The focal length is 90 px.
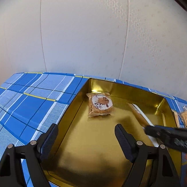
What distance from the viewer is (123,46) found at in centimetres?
31.1

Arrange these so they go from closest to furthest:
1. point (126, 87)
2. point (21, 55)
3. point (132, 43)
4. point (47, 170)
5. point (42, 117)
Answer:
point (47, 170) < point (42, 117) < point (126, 87) < point (132, 43) < point (21, 55)

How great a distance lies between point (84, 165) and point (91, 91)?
0.217 meters

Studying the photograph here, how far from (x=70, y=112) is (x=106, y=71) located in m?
0.275

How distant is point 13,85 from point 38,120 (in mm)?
316

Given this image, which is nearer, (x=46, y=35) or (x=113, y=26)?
(x=113, y=26)

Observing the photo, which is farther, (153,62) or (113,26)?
(153,62)

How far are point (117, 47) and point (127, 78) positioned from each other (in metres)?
0.150

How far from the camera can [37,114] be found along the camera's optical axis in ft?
0.678

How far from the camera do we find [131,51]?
0.317 meters

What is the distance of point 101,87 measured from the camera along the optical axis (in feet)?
0.925

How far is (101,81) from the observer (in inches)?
10.58

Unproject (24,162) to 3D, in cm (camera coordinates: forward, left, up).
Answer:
(9.8, 14.5, -14.4)

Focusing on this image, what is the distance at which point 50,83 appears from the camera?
1.083ft

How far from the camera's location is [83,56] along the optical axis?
14.49 inches

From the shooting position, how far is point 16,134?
0.476ft

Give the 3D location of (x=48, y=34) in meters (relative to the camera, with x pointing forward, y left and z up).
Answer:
(0.308, 0.201, 0.286)

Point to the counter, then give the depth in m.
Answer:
(29, 100), 0.245 m
